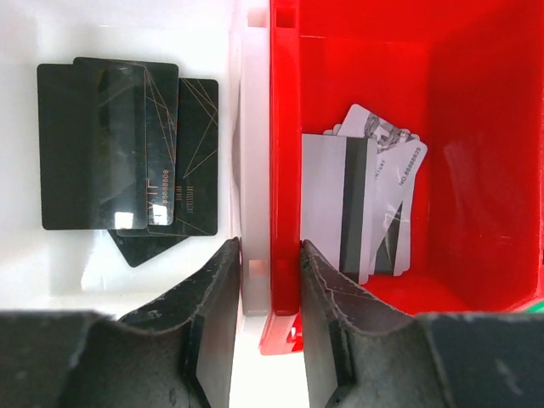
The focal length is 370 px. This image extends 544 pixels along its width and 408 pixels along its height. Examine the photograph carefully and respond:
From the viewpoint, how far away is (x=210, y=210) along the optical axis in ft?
0.677

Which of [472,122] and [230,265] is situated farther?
[472,122]

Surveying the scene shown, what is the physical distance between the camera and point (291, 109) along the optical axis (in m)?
0.135

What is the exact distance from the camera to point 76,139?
0.193 m

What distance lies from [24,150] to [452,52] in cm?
24.8

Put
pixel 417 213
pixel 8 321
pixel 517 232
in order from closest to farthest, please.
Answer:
pixel 8 321 < pixel 517 232 < pixel 417 213

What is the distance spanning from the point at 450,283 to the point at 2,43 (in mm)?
282

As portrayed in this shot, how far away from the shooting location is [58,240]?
0.197 m

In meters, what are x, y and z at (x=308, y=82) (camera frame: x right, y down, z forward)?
(0.023, -0.074, 0.225)

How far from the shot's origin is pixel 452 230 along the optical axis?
0.224m

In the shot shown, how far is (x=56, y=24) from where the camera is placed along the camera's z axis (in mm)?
189

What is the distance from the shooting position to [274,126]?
134mm

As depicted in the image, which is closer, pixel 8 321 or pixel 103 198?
pixel 8 321

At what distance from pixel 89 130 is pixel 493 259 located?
226 millimetres

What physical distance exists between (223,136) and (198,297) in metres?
0.132

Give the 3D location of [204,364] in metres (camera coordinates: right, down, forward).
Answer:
(-0.012, 0.029, 0.067)

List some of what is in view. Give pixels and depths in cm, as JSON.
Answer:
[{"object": "red bin", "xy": [466, 102], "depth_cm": 21.2}]

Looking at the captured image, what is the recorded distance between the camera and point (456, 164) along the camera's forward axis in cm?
22.0
